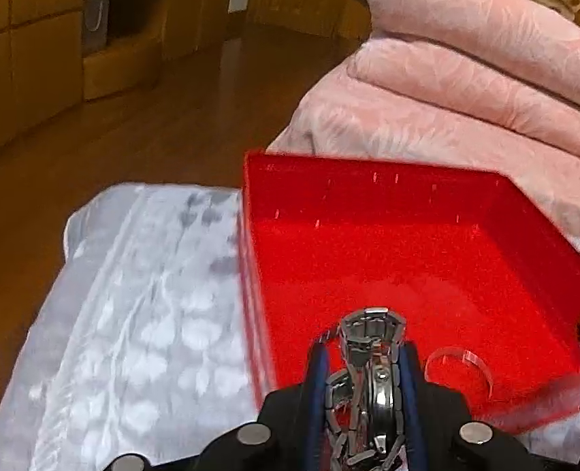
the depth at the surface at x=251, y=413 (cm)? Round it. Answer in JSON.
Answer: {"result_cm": 22}
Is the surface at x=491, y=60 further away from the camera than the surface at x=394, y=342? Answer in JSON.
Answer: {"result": true}
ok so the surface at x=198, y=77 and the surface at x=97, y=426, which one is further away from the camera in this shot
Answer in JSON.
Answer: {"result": "surface at x=198, y=77"}
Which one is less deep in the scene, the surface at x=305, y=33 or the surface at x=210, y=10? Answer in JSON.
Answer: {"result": "surface at x=210, y=10"}
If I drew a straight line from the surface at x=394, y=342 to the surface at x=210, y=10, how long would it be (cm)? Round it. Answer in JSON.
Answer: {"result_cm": 265}
